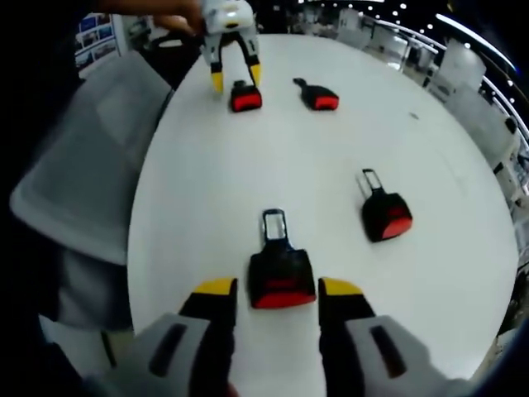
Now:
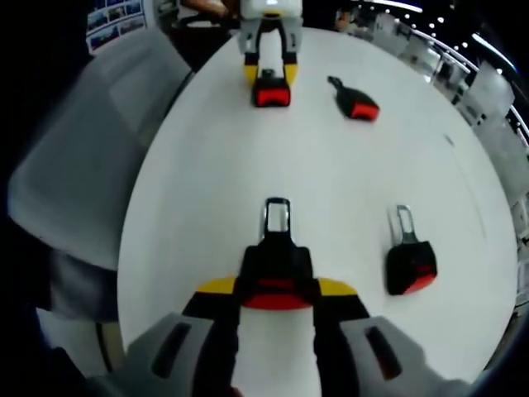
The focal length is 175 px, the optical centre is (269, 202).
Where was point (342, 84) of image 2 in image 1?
[306, 83]
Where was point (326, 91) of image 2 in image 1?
[293, 91]
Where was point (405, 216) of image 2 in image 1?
[371, 176]
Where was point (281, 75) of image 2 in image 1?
[251, 83]
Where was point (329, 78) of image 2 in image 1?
[294, 79]
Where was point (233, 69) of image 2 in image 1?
[208, 83]
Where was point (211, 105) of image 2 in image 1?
[194, 116]
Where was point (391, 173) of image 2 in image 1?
[355, 148]
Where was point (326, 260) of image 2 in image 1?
[308, 220]
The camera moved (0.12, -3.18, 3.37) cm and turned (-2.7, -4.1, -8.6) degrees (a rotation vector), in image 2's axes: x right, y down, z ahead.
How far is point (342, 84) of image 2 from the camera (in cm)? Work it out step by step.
Match in image 1: (306, 83)
Lens distortion: too large to triangulate
Depth by eye ≈ 26.1 cm
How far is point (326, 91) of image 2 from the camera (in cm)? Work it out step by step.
Match in image 1: (293, 91)
Lens distortion: too large to triangulate
Depth by eye ≈ 25.2 cm
